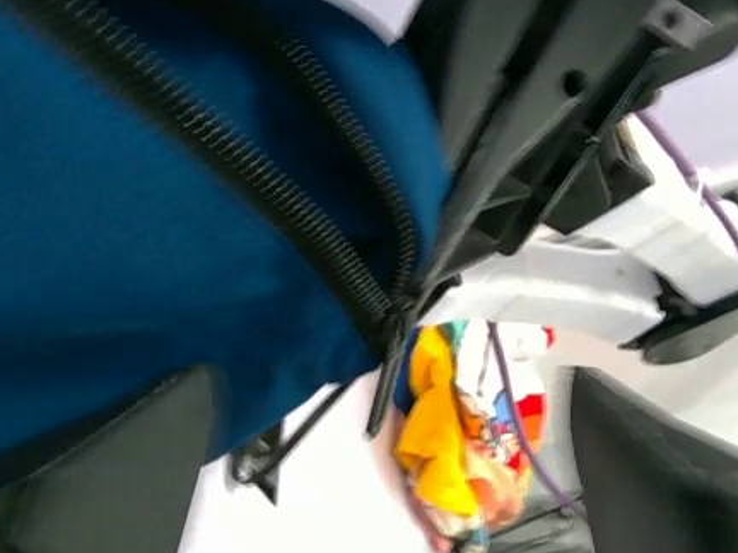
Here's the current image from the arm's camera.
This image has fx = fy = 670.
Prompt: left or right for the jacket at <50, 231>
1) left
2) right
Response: 1

